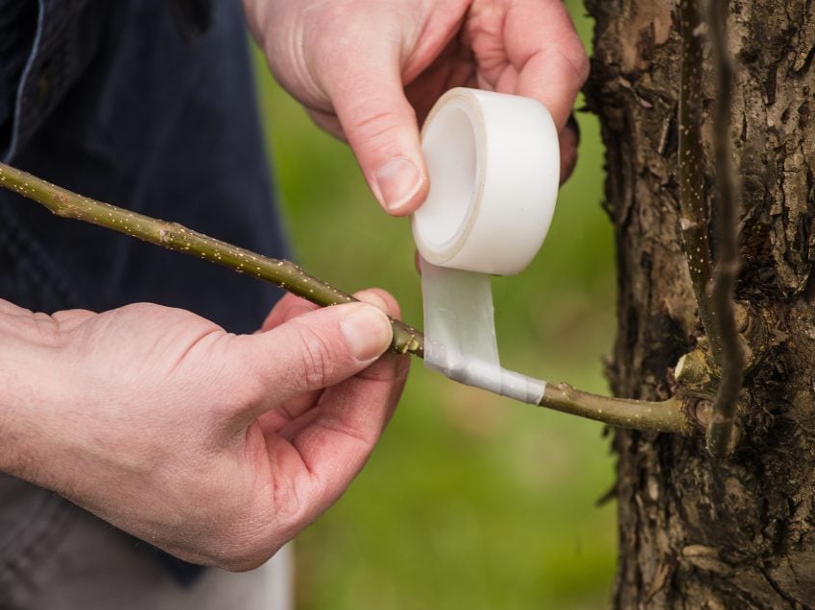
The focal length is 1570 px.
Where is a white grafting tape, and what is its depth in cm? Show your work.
Pixel: (480, 223)
Endpoints: (465, 383), (494, 94)
Size in pixels = √((494 - 465)² + (383 - 94)²) = 290 px
True size ≈ 9.5 cm
Depth = focal length × true size / size in pixels = 1570 × 9.5 / 290 = 51.4 cm
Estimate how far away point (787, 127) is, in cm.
47.6
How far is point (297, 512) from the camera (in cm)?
51.1
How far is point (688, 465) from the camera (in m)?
0.523
